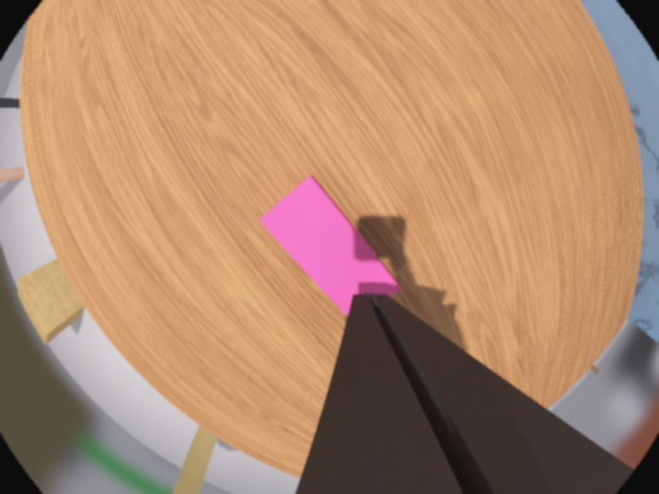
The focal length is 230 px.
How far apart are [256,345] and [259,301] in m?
0.050

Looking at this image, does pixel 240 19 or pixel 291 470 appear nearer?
pixel 240 19

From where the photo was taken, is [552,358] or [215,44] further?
[552,358]

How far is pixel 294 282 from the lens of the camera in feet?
0.590

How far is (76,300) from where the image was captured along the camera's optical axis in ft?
3.497

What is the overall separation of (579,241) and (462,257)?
202 mm

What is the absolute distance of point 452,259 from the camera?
0.176m

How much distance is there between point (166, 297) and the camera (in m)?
0.185

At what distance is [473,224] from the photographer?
168mm

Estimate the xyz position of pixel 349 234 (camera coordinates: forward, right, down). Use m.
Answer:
(0.141, 0.012, -0.007)

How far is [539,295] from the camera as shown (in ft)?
0.630

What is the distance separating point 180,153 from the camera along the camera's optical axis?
0.148 meters

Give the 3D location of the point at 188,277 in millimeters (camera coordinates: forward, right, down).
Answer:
(178, -123, 26)

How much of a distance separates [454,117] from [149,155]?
247mm

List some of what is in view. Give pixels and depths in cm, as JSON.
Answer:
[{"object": "block", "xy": [327, 245], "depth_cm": 14.3}]

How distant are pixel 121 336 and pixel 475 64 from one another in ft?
1.574

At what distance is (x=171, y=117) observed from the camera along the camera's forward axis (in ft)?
0.454

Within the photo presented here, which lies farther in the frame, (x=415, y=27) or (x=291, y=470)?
(x=291, y=470)
